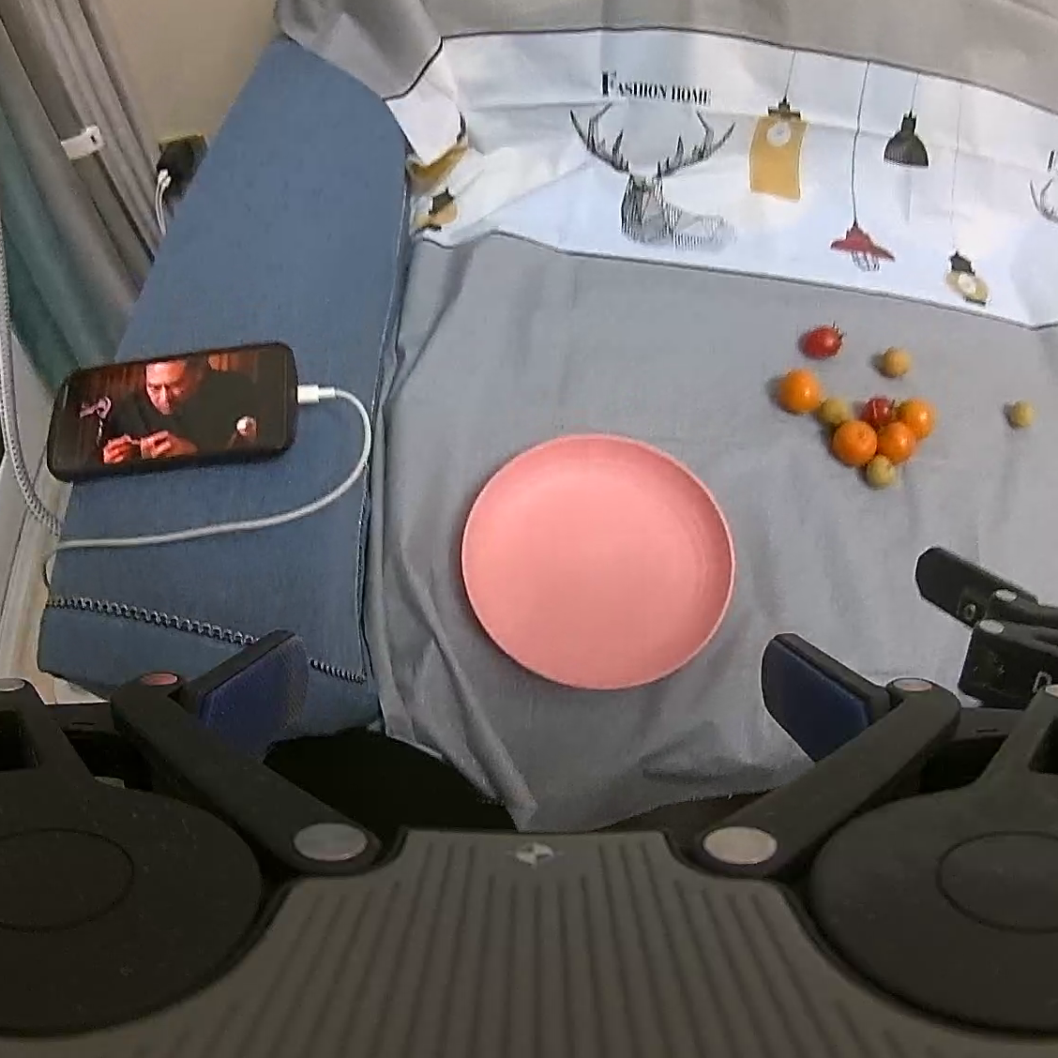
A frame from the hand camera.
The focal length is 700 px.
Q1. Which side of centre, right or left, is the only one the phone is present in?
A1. left

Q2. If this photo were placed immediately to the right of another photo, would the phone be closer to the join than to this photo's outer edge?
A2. yes

